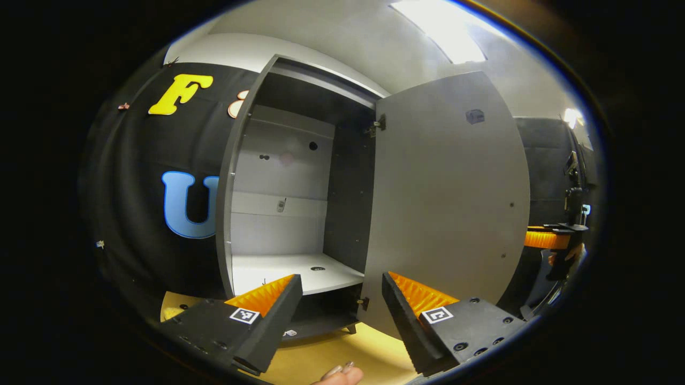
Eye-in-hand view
I'm checking: the surface at x=230, y=118 further than 1000 millimetres from the camera? Reply YES or NO.
Answer:
NO
The surface at x=390, y=131 nearer to the lens than the surface at x=457, y=256? Reply YES or NO.
Answer:
NO
Of the surface at x=228, y=159 and the surface at x=377, y=249, which one is farther from the camera?
Answer:
the surface at x=377, y=249
